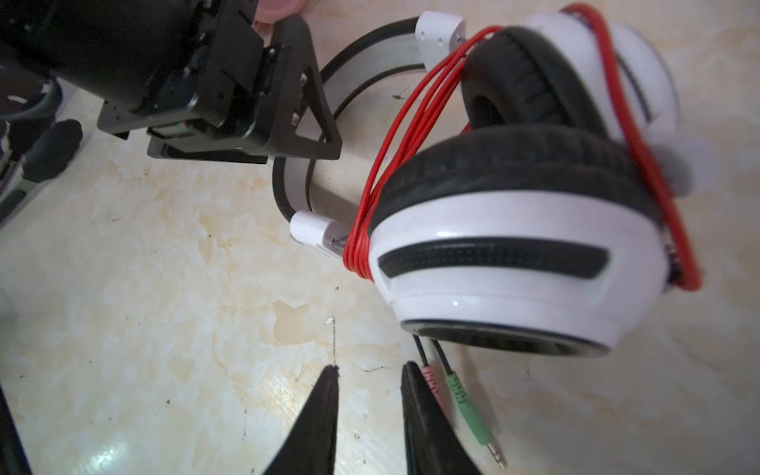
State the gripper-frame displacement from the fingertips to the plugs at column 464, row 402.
right: 5.4 cm, down: 6.0 cm, forward: 2.7 cm
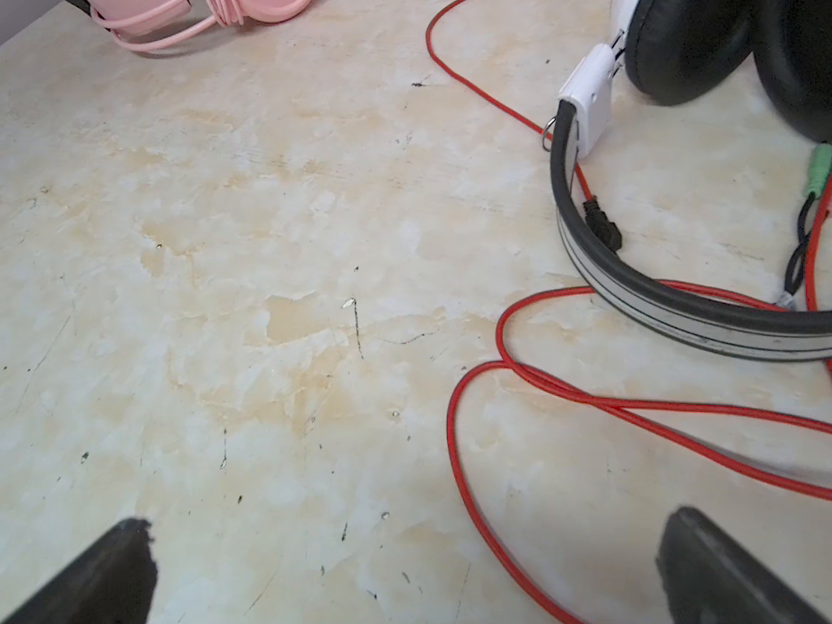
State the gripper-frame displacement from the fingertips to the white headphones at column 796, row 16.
right: 20.5 cm, up: 6.3 cm, forward: 22.6 cm
